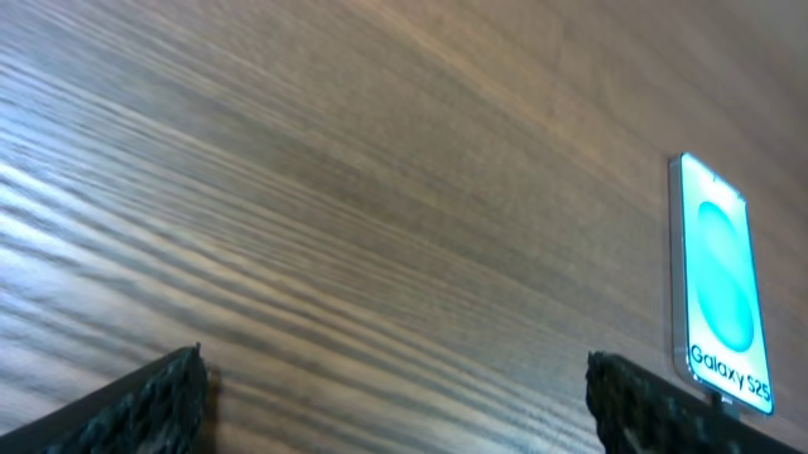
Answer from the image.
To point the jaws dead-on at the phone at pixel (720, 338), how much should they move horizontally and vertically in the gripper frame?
16.8 centimeters right and 7.5 centimeters down
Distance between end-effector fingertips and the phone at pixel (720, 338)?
about 20.8 centimeters
